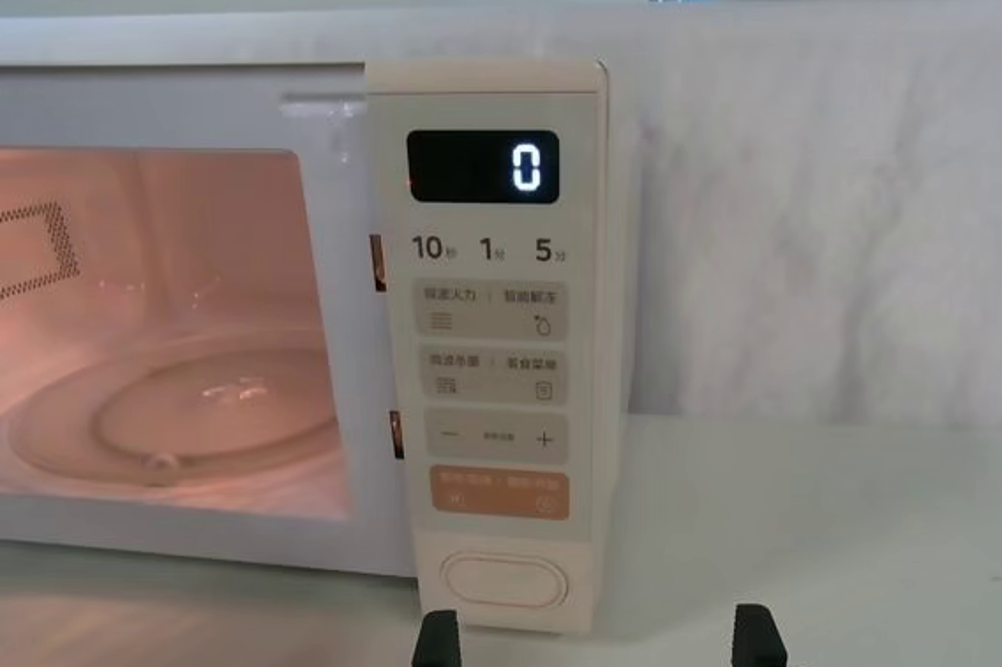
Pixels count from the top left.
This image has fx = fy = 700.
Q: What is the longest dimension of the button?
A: I'd say 5.6 centimeters.
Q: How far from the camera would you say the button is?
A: Looks like 31.0 centimeters.
